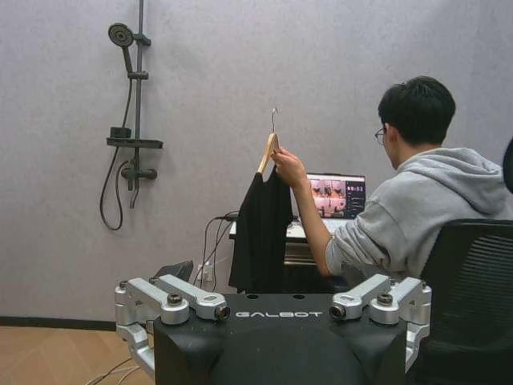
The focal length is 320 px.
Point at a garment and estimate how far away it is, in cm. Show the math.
Pixel: (441, 186)
Edges: (329, 270), (497, 166)
Size in the image = √((497 - 329)² + (270 - 166)²) = 198 px
Physical size ≈ 48.3 cm
Distance from the camera = focal length · physical size / size in the image = 320 · 48.3 / 198 = 78.1 cm
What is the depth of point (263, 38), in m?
1.703
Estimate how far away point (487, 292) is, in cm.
60.0
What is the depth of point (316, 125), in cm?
174.7
